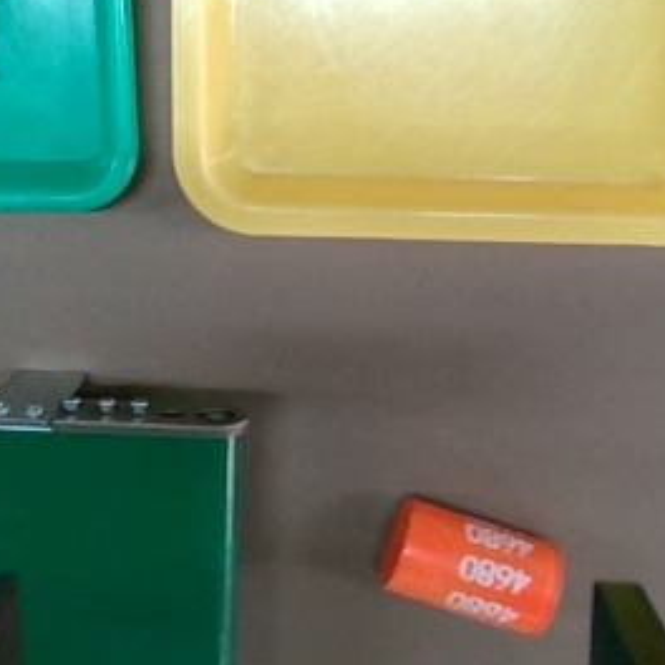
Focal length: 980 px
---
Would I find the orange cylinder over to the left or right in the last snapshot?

right

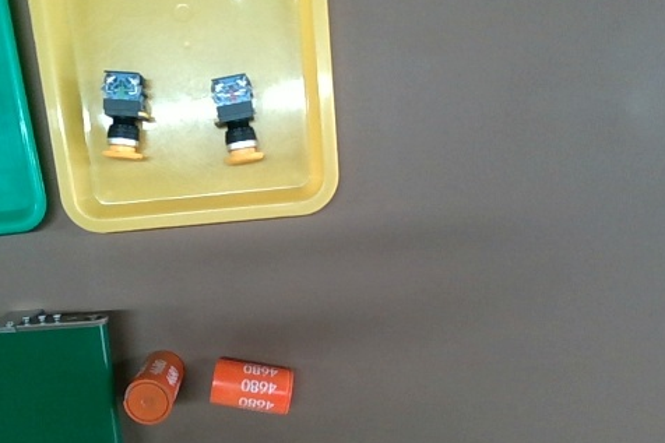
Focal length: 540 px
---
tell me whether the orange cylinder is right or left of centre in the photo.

left

